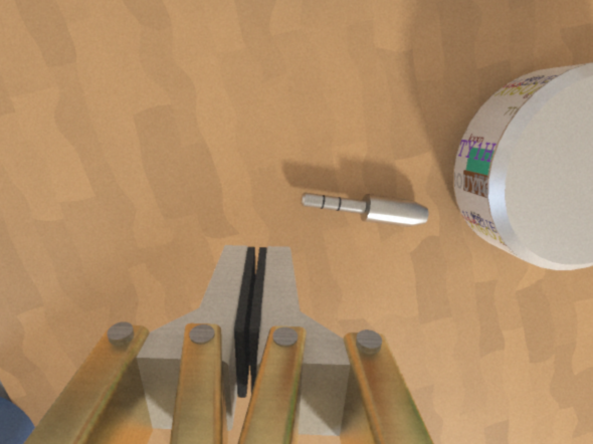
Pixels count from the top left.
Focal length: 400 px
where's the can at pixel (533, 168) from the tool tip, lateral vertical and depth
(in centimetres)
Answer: Right: 10.3 centimeters; up: 0.9 centimeters; forward: 6.3 centimeters
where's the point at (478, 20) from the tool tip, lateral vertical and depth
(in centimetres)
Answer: Right: 8.9 centimeters; up: 5.8 centimeters; forward: 11.0 centimeters
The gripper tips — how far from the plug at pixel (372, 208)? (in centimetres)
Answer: ~8.7 centimeters
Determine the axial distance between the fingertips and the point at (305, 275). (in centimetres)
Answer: ~7.3 centimeters
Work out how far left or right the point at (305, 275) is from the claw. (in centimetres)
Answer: Right: 1.7 centimeters
